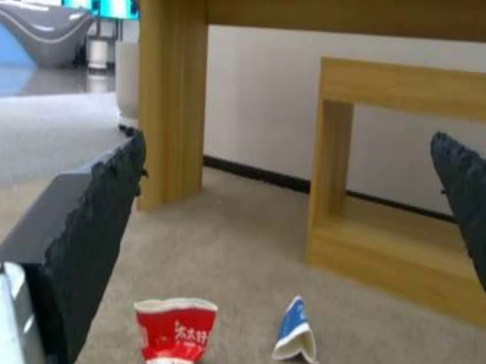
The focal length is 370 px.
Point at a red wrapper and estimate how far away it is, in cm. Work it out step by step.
Pixel: (174, 326)
Edge pixels: (141, 337), (209, 337)
Apparent span = 209 - 141 = 68 px
Real span: about 13.1 cm
Depth = focal length * real span / apparent span = 370 * 13.1 / 68 = 71.3 cm
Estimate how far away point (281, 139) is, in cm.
182.2
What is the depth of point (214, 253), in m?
1.16
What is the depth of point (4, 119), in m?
2.57
